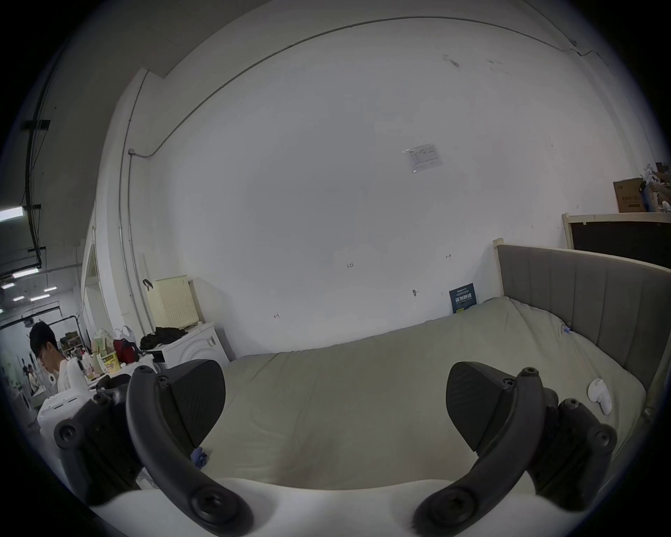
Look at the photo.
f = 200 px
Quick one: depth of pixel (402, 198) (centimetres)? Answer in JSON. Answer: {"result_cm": 112.6}
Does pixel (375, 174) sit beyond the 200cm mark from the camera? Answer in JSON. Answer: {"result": false}
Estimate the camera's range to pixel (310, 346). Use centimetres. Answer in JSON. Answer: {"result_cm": 137.0}
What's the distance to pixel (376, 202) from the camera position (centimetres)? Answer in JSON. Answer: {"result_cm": 116.4}
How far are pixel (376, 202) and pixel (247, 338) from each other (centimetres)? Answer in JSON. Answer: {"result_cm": 145.3}
